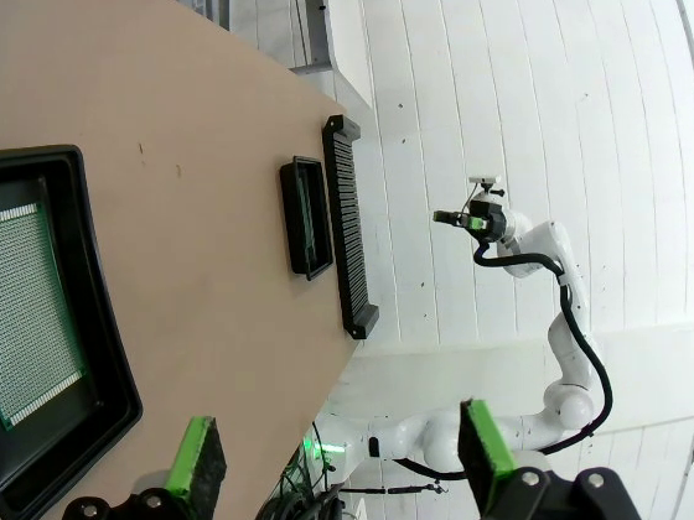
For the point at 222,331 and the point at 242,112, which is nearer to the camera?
the point at 222,331

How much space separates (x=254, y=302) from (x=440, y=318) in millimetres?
1663

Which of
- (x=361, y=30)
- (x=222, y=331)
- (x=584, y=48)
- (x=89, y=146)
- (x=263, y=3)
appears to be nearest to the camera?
(x=89, y=146)

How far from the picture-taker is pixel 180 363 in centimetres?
37.6

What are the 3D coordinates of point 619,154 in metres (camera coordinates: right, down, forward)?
(1.280, -0.512, 1.809)

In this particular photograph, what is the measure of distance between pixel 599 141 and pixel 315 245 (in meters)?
1.718

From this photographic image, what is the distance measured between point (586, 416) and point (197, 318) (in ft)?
2.920

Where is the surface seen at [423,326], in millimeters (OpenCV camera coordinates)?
(366, 318, 2117)

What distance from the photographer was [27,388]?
0.211 m

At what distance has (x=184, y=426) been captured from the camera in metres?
0.365

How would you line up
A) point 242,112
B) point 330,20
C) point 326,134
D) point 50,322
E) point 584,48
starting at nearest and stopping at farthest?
point 50,322 < point 242,112 < point 326,134 < point 330,20 < point 584,48

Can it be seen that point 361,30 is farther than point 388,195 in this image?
No

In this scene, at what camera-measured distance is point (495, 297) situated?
2018 mm

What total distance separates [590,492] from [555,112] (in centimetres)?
211.7

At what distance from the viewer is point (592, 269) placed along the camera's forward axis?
189.8 cm

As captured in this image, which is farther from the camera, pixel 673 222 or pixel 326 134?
pixel 673 222

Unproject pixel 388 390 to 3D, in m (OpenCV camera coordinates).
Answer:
(0.207, 0.651, 2.164)

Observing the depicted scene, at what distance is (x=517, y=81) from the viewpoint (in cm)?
186.5

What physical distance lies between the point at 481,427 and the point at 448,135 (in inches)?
78.61

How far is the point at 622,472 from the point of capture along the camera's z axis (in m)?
1.967

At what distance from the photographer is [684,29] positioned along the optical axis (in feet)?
5.246

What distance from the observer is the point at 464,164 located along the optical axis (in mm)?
1969

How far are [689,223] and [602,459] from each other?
1.331 metres
